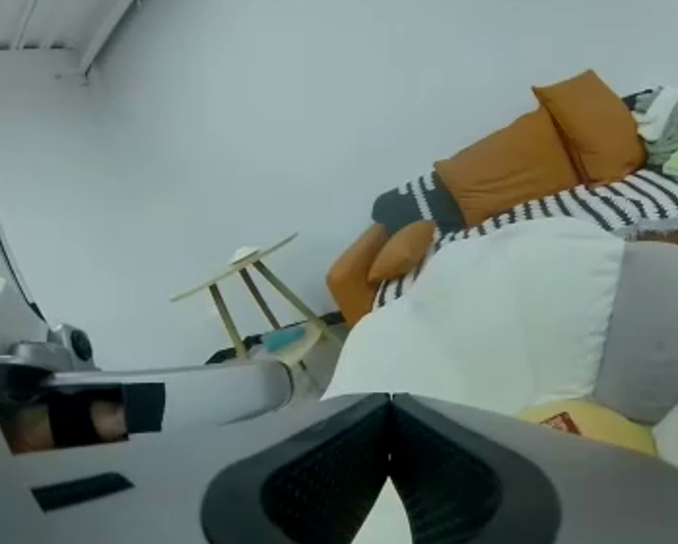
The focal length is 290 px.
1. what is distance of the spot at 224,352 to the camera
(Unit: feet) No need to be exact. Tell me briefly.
The spot at 224,352 sits 8 ft from the camera.
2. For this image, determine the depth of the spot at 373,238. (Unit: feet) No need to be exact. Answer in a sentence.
From the viewpoint of this photo, the spot at 373,238 is 4 ft away.
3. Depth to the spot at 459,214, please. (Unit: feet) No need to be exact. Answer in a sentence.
The camera is separated from the spot at 459,214 by 4 ft.
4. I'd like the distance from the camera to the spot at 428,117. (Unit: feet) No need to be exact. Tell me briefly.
The depth at the spot at 428,117 is 4 ft.
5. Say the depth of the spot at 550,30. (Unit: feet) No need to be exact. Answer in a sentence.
In camera coordinates, the spot at 550,30 has a depth of 3 ft.
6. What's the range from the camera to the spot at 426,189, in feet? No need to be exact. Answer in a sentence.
The distance from the camera to the spot at 426,189 is 4 ft.
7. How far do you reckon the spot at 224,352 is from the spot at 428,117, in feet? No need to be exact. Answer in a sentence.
The actual distance between the spot at 224,352 and the spot at 428,117 is close to 7 ft.
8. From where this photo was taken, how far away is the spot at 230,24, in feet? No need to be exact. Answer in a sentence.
The range from the camera to the spot at 230,24 is 5 ft.
